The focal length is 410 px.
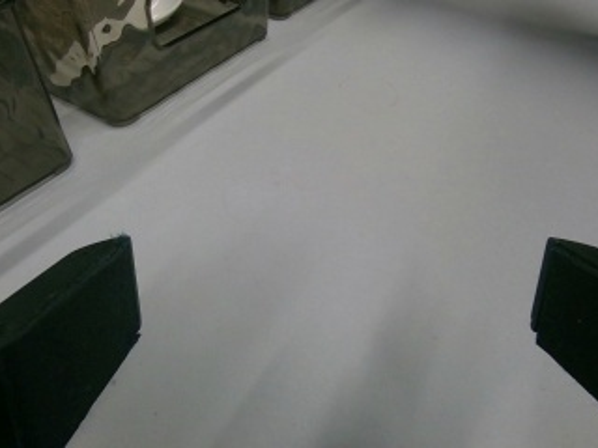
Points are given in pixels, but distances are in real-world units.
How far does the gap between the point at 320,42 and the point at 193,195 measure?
18.5 centimetres

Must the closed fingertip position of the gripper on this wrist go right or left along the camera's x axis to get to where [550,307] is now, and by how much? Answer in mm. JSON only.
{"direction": "right", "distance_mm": 40}

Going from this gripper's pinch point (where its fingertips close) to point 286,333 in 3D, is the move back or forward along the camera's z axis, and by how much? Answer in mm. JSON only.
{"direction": "forward", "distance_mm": 39}

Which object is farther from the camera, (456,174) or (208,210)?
(456,174)

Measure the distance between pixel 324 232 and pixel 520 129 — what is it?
0.522 feet

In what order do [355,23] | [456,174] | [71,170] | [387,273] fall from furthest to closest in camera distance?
[355,23] → [456,174] → [71,170] → [387,273]

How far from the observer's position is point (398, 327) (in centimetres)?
15.7

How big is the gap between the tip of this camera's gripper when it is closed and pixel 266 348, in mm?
56

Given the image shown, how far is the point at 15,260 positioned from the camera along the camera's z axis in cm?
16.4

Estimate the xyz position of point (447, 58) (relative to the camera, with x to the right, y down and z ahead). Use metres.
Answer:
(0.115, -0.128, 0.311)

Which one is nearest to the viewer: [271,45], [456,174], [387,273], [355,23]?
[387,273]

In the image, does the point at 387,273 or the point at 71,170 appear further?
the point at 71,170

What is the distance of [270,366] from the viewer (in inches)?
5.64

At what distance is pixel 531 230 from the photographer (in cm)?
19.7

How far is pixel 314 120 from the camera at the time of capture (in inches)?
9.62

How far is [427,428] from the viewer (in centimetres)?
13.3

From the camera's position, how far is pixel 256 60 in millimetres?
285

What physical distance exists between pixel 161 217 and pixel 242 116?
0.287ft

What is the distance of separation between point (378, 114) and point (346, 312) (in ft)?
0.467

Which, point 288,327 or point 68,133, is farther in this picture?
point 68,133

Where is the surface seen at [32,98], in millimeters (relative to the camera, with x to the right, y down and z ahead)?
(-112, -53, 169)

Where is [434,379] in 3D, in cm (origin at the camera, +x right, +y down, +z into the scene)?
(4.9, 5.6, 14.5)

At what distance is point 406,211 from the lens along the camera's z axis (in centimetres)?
20.0

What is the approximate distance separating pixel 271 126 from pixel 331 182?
56 millimetres

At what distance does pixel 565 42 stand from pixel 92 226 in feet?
1.301

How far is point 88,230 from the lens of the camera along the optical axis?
0.580 feet

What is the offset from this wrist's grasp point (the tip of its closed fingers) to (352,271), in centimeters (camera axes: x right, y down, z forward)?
(1.3, 1.3, 6.0)
